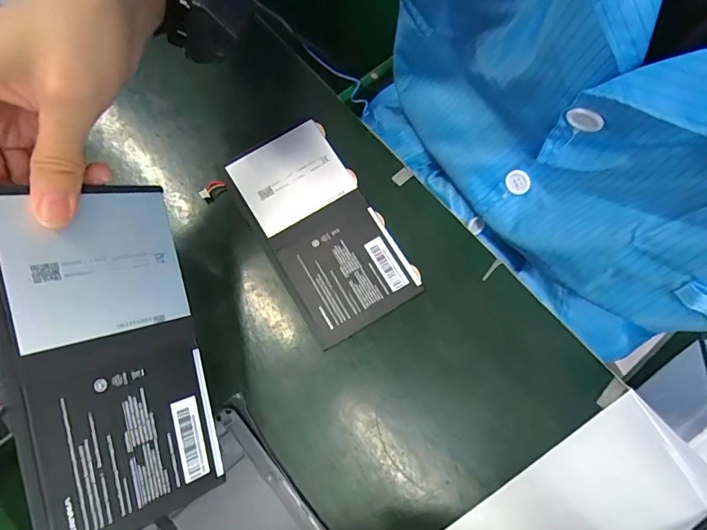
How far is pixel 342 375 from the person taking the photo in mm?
324

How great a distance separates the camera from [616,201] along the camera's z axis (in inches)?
11.79

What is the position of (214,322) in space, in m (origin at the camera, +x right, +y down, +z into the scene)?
(-0.105, 0.043, 0.326)

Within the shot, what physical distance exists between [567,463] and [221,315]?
266 mm

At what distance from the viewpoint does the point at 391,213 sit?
35.8cm

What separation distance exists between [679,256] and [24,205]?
33.8 centimetres

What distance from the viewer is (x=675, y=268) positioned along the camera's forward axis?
0.264 metres

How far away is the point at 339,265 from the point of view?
34.4 cm

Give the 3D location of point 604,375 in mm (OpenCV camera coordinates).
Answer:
(181, 80, 332)

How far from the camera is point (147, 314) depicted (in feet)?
0.756

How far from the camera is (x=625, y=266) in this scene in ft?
0.955

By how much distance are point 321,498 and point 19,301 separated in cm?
22.3

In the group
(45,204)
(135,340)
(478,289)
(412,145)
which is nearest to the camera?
(45,204)

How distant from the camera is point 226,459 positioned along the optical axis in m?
0.309

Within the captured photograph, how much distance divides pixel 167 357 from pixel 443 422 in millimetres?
197

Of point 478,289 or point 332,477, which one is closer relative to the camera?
point 332,477

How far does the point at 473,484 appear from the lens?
312 mm

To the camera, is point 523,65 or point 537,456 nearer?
point 523,65

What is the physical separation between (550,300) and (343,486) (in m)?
0.253

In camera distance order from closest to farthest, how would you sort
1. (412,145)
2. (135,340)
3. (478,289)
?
(135,340), (478,289), (412,145)

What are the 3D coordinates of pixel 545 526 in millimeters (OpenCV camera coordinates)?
(126, 174, 301)

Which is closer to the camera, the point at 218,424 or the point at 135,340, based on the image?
the point at 135,340

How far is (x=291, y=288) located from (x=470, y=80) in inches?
8.35
